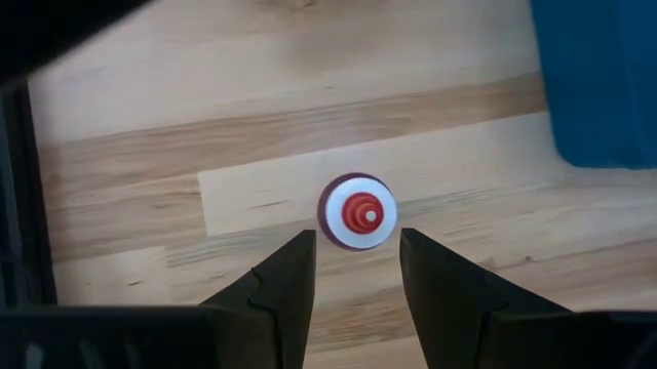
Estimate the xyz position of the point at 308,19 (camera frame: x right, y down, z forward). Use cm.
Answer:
(-1.5, -11.5, 22.6)

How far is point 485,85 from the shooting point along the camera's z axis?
8.89 inches

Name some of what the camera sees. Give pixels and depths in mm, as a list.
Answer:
- red bottle (357, 213): 121 mm

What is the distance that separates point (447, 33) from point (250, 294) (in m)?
0.227

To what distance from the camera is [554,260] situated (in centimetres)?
22.2

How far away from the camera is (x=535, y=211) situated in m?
0.223

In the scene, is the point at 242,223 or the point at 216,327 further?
the point at 242,223

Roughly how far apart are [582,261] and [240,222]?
231 millimetres

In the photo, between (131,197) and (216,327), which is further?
(131,197)

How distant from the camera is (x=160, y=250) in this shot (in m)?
0.219

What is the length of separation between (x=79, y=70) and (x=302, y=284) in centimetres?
23.9

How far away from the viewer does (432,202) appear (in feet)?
0.730

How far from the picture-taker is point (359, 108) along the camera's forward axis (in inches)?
8.83

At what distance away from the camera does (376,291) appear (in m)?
0.220

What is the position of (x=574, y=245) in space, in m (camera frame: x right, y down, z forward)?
(0.164, 0.039, 0.222)

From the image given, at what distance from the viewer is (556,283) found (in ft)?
0.726

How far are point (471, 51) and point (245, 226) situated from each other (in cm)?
19.4
